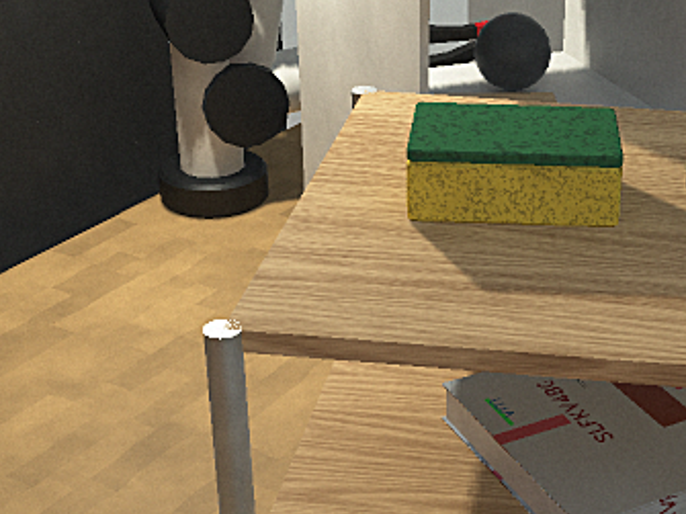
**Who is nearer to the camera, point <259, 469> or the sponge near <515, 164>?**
sponge near <515, 164>

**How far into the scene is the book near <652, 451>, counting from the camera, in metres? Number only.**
0.643

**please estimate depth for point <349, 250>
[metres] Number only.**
0.611

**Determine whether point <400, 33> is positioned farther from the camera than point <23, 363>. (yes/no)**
no

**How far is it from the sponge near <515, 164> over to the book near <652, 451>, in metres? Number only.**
0.161

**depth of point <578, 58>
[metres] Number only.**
1.151

